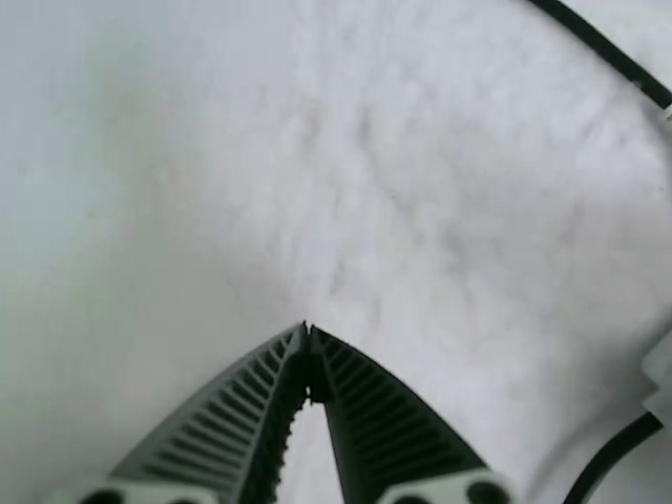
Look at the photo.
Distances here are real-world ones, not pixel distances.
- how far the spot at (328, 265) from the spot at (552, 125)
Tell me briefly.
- About 8.9 cm, straight-line.
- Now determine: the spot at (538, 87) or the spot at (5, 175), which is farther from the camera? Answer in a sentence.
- The spot at (5, 175) is further away.
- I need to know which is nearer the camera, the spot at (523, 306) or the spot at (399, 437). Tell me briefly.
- Going with the spot at (399, 437).
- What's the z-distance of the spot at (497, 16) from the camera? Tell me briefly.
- Around 16.7 cm.
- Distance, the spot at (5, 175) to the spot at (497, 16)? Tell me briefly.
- Roughly 20.1 cm in a straight line.
